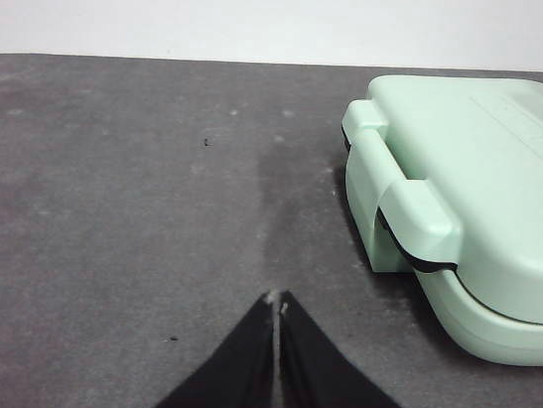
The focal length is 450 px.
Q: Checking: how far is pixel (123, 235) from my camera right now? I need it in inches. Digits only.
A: 12.8
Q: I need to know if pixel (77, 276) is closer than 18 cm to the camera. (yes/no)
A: no
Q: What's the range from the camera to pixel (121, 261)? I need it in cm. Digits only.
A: 30.3
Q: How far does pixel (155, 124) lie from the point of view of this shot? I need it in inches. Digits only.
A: 19.0
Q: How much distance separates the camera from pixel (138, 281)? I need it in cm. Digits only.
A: 28.9
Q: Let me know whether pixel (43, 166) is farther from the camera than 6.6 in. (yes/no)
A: yes
